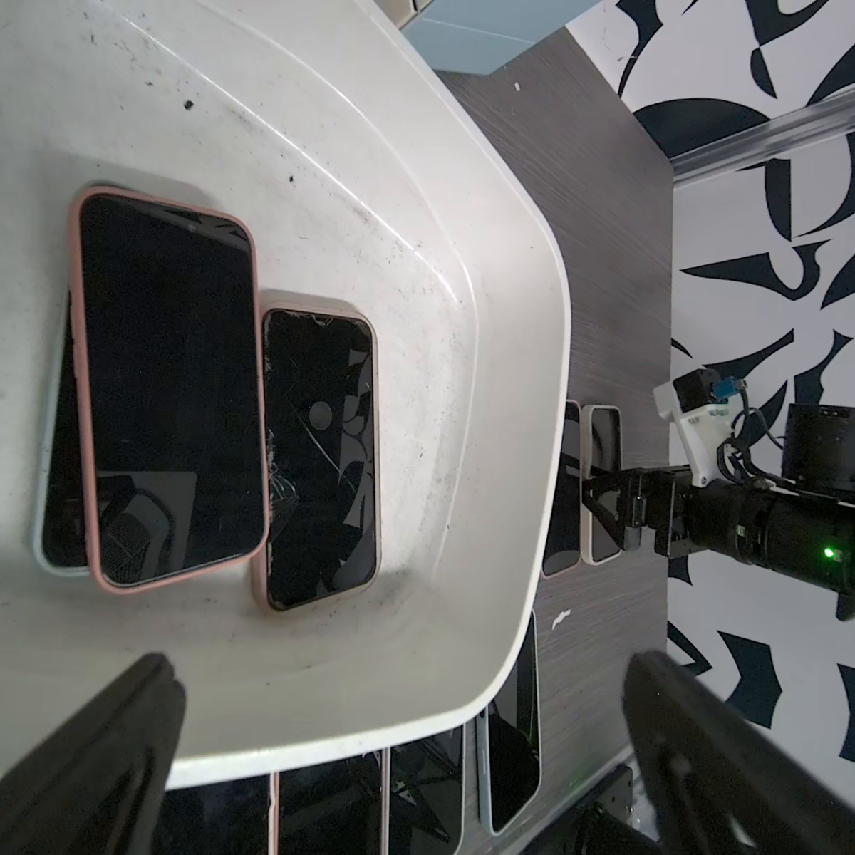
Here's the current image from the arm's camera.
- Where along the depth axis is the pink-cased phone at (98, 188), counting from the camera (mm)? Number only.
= 183
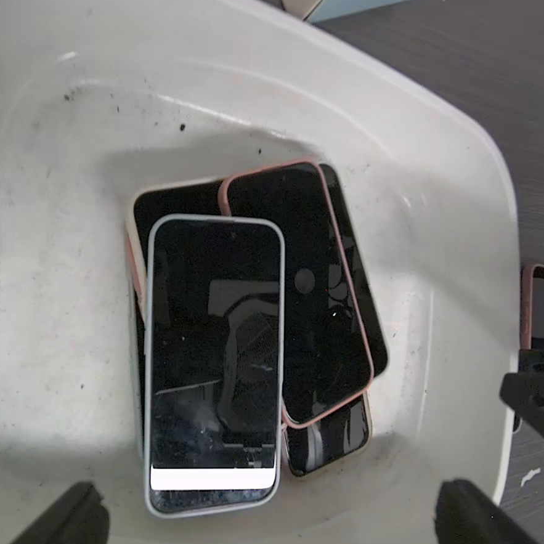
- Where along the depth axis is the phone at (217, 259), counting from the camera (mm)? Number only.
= 220
